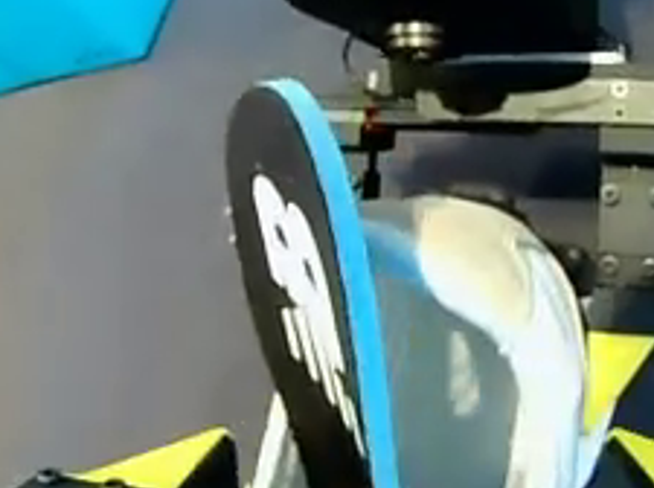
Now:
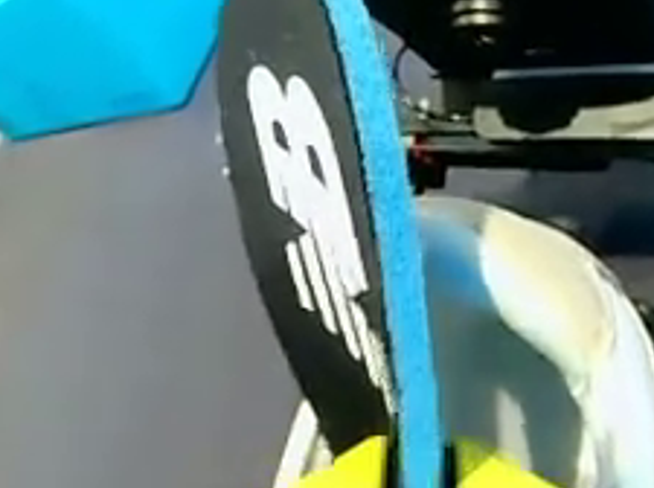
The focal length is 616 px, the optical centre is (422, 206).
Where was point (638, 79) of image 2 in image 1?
[562, 66]
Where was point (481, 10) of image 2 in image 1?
[416, 33]
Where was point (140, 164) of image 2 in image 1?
[109, 117]
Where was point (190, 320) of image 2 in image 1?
[171, 268]
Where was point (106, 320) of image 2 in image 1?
[91, 272]
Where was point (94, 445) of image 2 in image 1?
[93, 392]
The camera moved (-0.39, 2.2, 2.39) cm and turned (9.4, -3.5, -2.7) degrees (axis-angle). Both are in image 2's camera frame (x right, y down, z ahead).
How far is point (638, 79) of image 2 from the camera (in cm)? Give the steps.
In image 1: (562, 66)
Lens distortion: too large to triangulate
Depth by eye ~ 14.5 cm
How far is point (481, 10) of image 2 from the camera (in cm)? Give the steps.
In image 1: (416, 33)
Lens distortion: too large to triangulate
Depth by eye ~ 12.3 cm
